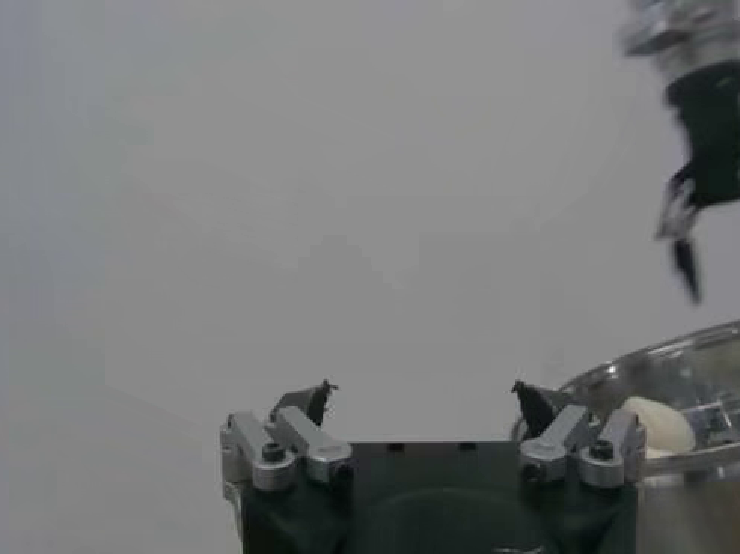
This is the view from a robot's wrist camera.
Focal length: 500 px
the spot at (457, 410) range from camera ... 26.6 in.
the spot at (41, 185) observed depth ... 26.6 in.
camera range to the spot at (514, 312) ... 27.0 in.
the spot at (430, 395) depth (from camera) ... 26.6 in.
the spot at (579, 119) z distance from camera ... 28.0 in.
Distance (the spot at (457, 410), the spot at (481, 229)) ... 10.0 in.
lens-to-spot at (454, 54) distance ... 27.9 in.
distance camera to the spot at (481, 229) ... 27.3 in.
